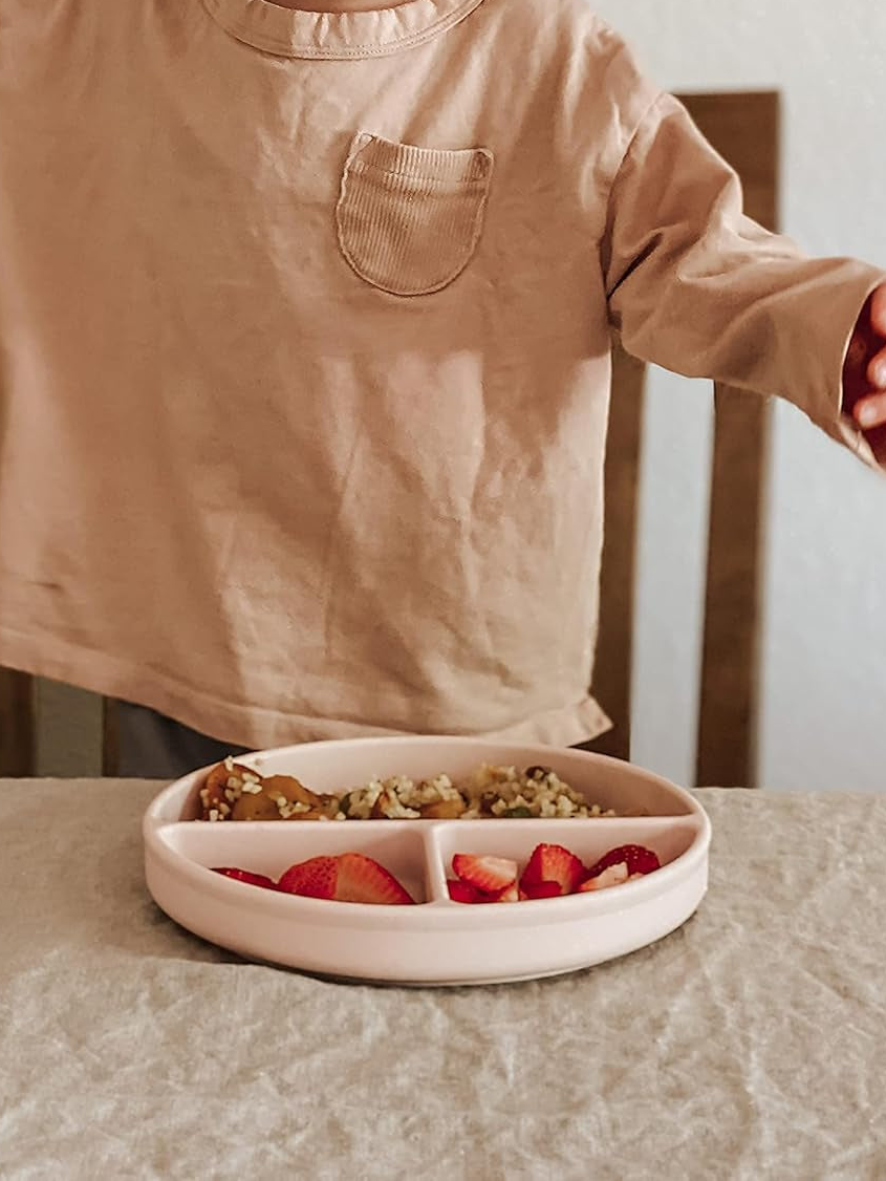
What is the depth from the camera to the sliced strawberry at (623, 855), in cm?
59.2
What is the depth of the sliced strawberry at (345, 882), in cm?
56.9
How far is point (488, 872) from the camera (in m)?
0.581
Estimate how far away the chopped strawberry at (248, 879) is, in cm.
59.0
